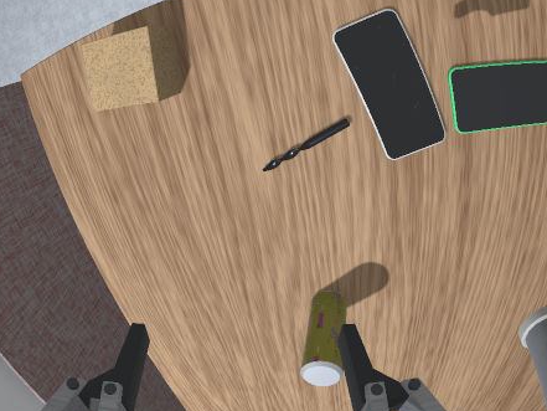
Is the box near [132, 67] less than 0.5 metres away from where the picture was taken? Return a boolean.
true
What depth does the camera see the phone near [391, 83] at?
Maybe 0.316 metres.
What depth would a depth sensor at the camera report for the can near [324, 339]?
The can near [324, 339] sits about 0.380 metres away.
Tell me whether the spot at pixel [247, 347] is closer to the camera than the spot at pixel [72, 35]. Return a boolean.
true
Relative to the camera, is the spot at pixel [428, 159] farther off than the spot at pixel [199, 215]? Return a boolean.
false
